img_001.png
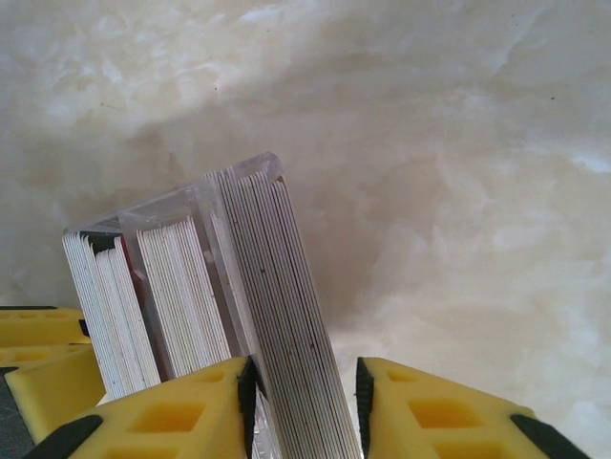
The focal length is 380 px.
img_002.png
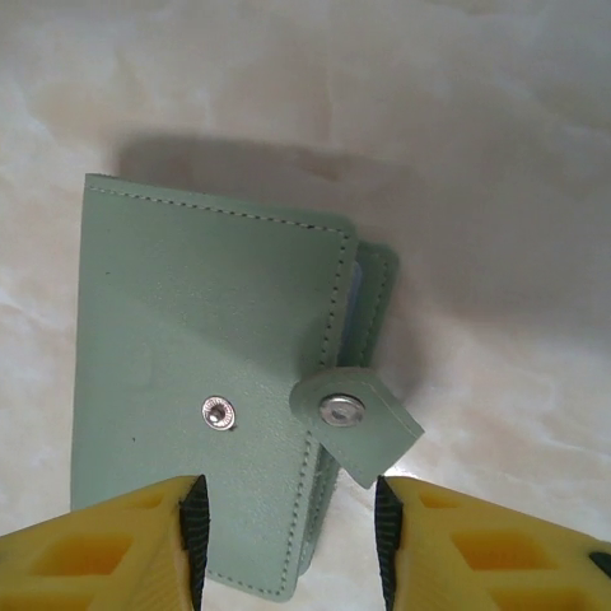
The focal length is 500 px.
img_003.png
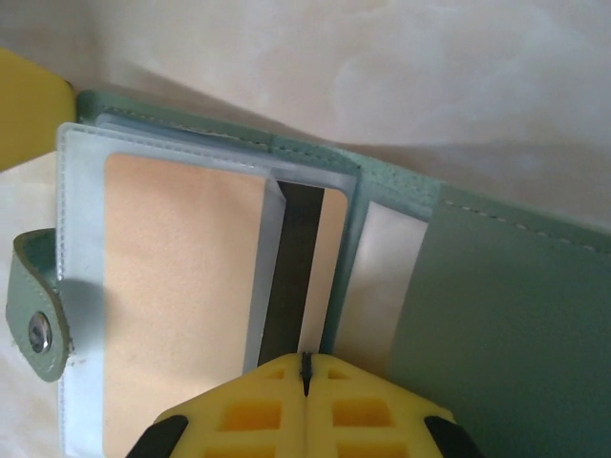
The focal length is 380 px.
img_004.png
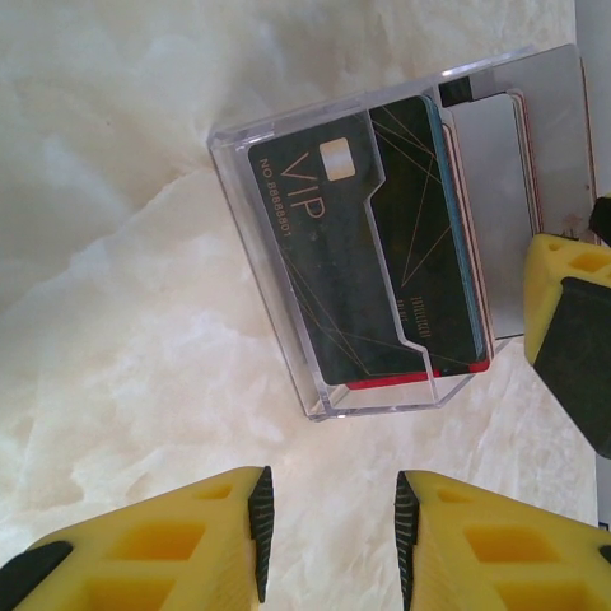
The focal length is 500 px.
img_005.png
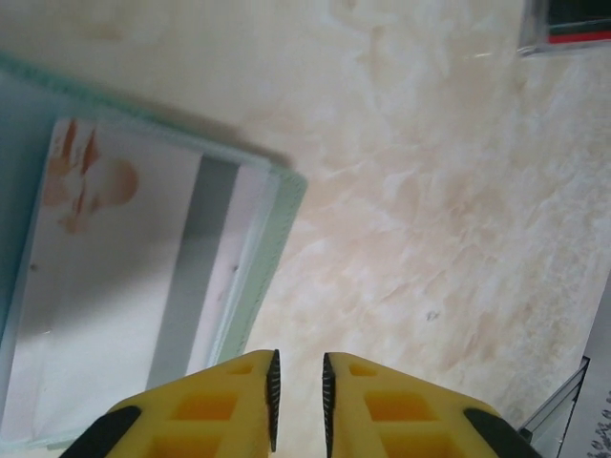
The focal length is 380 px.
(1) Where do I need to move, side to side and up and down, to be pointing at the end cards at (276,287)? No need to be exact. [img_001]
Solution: 8 mm to the left and 17 mm up should do it.
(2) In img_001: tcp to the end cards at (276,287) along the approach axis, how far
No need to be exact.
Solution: About 14 mm along the axis.
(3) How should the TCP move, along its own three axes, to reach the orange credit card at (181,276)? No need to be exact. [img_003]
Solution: Should be 30 mm to the left, 24 mm up and 8 mm forward.
